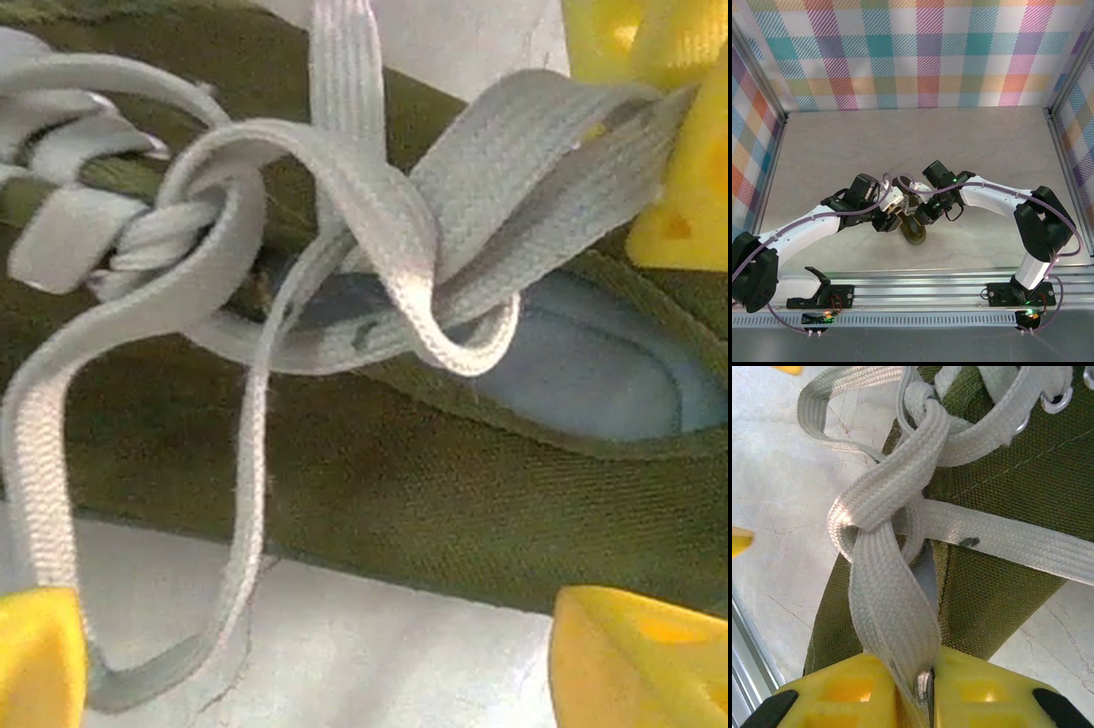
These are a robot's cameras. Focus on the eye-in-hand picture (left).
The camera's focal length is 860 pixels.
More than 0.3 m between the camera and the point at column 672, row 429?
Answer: no
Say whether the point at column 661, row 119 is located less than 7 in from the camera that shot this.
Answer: yes
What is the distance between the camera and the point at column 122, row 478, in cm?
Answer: It's roughly 13.5 cm from the lens.
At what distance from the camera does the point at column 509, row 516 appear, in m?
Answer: 0.140 m or so.
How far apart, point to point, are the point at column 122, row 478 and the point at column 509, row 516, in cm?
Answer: Close to 6.2 cm.
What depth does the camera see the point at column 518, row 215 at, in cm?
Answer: About 9.7 cm.
